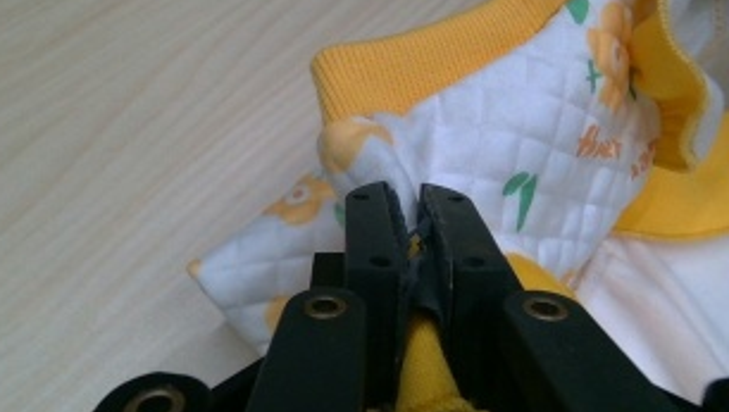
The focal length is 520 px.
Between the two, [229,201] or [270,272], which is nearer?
[270,272]

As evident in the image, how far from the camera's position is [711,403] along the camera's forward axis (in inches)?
2.25

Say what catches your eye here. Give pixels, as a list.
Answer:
- yellow ribbed band (427, 53)

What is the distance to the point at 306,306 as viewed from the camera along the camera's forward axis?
0.237 ft

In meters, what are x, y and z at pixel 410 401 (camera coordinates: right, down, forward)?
(0.007, 0.028, 0.075)

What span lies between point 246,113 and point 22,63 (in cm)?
10.1

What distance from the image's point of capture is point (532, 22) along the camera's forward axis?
0.468 ft

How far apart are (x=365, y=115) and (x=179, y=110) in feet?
0.400

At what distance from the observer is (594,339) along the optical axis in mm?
65

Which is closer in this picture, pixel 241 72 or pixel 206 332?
pixel 206 332

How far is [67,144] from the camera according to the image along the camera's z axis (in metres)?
0.202

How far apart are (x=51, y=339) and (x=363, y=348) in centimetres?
14.7

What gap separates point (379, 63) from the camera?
12.3 cm

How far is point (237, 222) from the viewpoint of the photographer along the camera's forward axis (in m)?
0.192

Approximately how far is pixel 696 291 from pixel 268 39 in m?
0.205

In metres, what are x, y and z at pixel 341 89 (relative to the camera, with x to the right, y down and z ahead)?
(-0.005, -0.027, 0.122)

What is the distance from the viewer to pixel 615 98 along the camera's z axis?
0.140m

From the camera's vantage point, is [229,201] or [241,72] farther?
[241,72]
